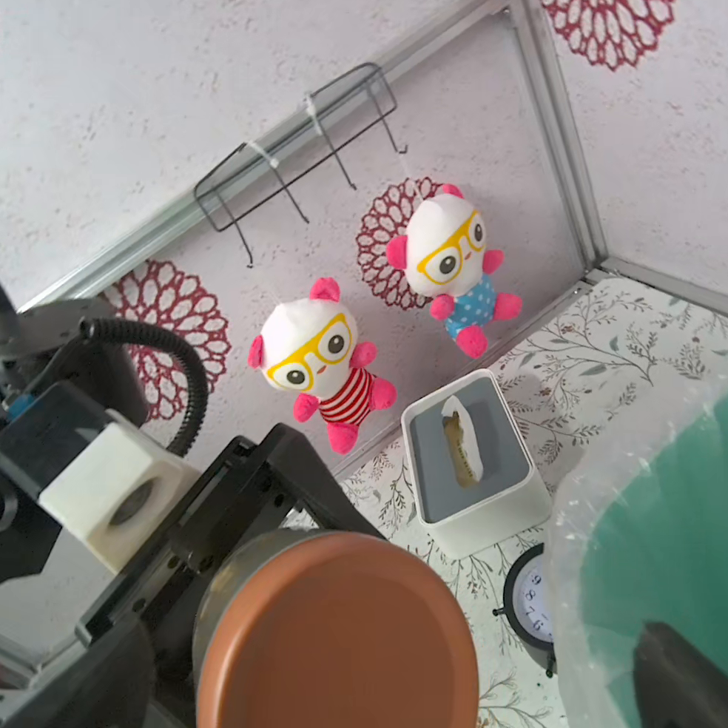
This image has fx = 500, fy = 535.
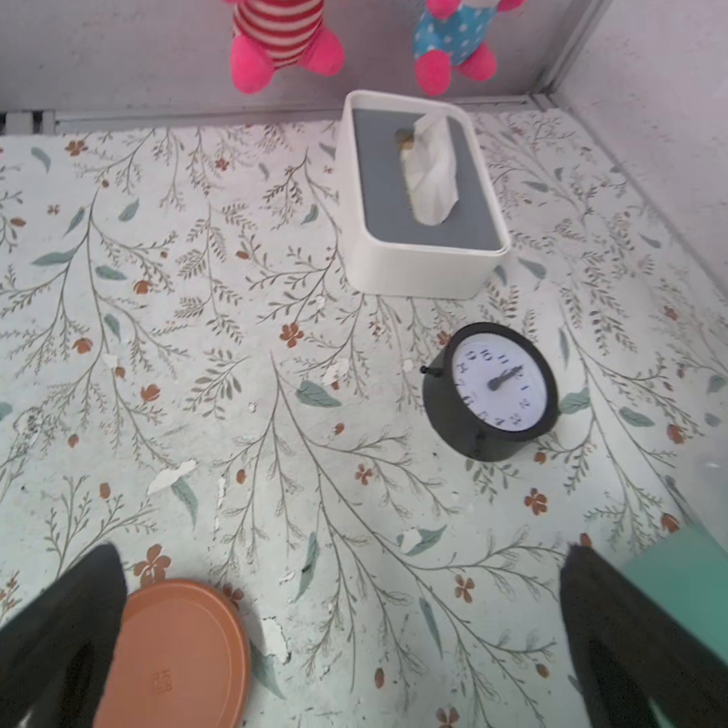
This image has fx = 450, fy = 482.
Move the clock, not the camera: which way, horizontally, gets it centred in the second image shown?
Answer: left
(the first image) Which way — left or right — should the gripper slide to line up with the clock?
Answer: right
